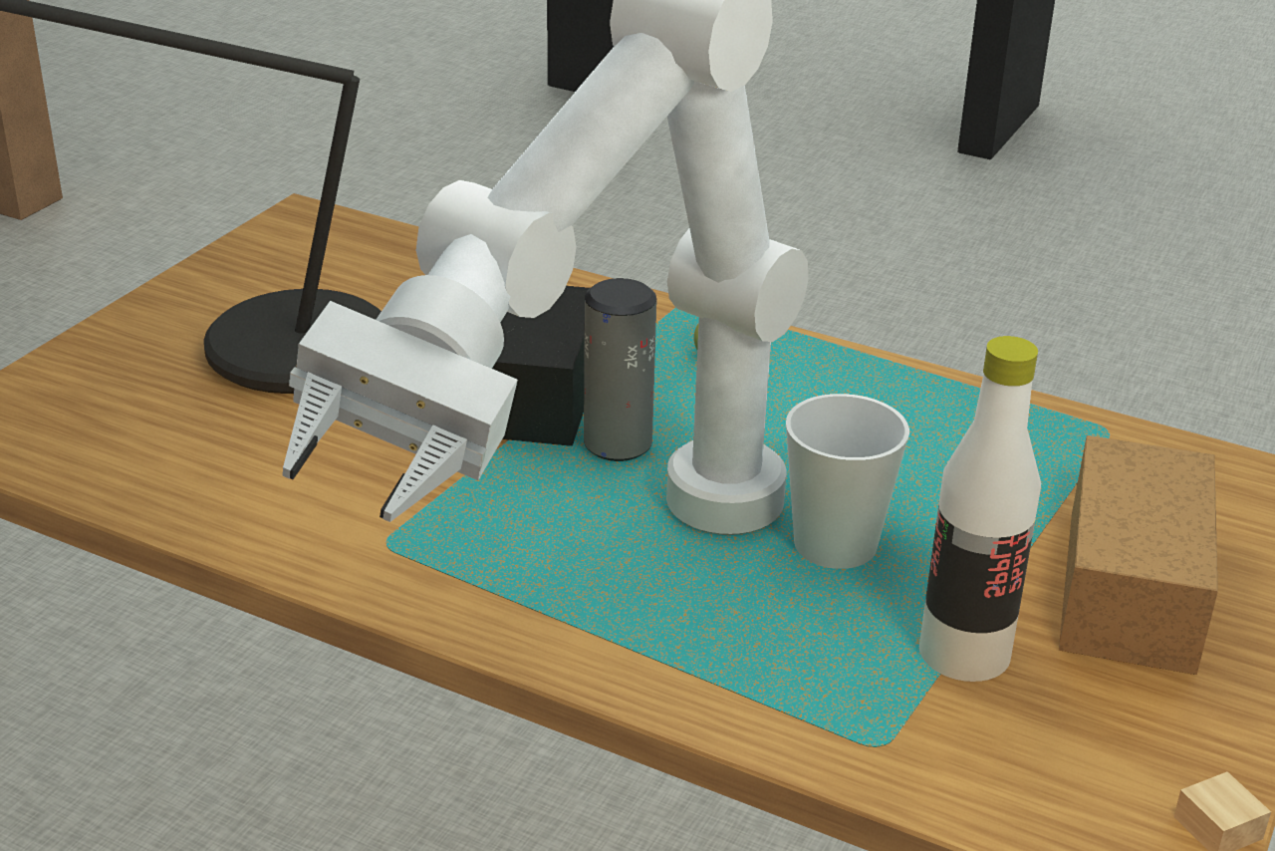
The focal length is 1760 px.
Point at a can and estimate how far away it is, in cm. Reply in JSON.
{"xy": [619, 369], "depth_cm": 129.5}
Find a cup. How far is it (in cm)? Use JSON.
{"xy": [840, 485], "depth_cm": 118.7}
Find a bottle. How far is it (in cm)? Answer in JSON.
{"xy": [984, 525], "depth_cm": 107.2}
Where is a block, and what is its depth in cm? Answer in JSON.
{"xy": [1221, 813], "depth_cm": 101.2}
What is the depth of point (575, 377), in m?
1.339
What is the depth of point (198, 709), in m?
2.402
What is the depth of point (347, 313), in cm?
98.0
